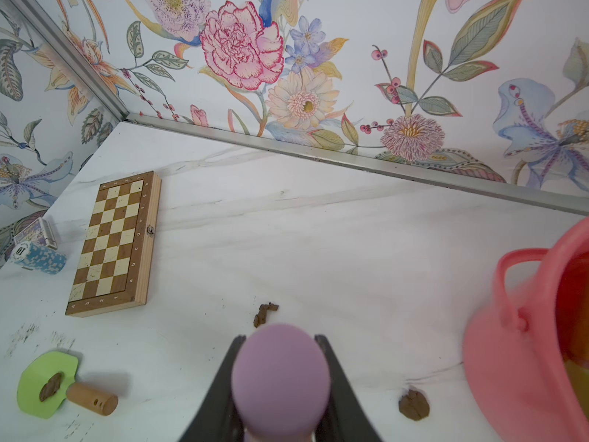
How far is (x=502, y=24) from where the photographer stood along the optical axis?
0.269 meters

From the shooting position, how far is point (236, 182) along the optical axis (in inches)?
18.55

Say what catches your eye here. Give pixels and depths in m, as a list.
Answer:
- bucket (505, 363): 0.228 m
- tabletop (277, 237): 0.409 m

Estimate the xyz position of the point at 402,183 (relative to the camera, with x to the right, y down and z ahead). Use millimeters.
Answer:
(176, -59, 418)

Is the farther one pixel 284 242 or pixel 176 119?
pixel 176 119

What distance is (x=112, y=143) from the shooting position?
22.73 inches

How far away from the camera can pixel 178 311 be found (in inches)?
14.94

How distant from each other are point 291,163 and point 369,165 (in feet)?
0.472

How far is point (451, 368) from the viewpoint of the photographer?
1.009 ft

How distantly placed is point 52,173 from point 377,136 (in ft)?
2.400

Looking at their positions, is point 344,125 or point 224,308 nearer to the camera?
point 224,308

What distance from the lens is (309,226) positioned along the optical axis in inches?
16.13

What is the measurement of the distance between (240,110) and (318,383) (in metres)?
0.513

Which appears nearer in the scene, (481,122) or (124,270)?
(481,122)

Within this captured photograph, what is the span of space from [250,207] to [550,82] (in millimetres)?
418

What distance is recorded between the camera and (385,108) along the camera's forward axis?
39.0 cm

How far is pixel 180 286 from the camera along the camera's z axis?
0.396 meters

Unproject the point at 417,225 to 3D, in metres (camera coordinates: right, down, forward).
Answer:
(0.182, 0.006, 0.384)
